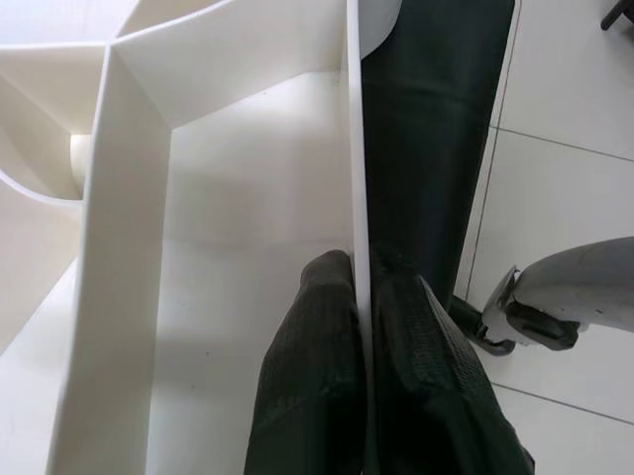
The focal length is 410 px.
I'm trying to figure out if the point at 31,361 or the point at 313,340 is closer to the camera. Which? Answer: point at 313,340
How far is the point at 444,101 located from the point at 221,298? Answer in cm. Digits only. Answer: 14.9
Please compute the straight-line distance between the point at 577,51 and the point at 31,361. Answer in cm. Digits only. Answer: 114.4
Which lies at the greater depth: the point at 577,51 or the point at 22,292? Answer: point at 577,51
